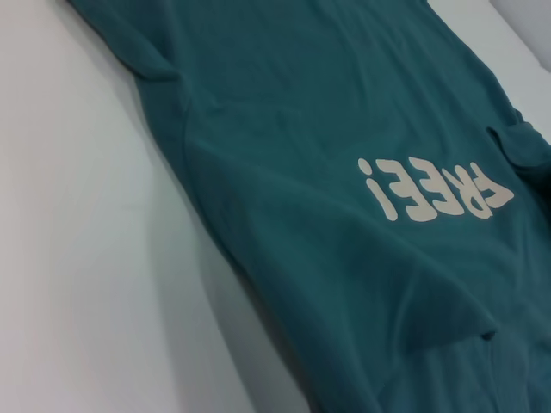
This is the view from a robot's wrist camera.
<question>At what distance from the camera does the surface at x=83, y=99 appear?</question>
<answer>Measured from the camera, the surface at x=83, y=99 is 25.5cm away.</answer>
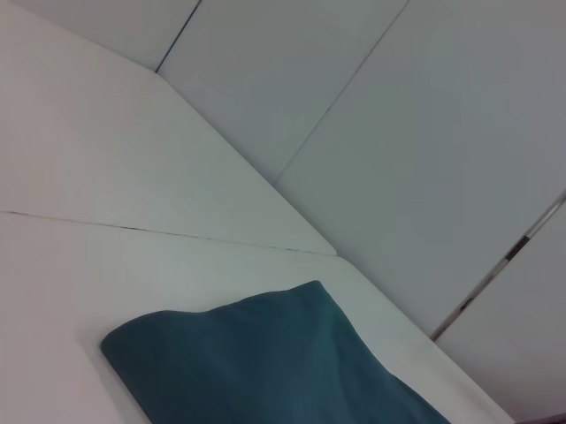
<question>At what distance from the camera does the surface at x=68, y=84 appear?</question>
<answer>Measured from the camera, the surface at x=68, y=84 is 71.8cm away.</answer>
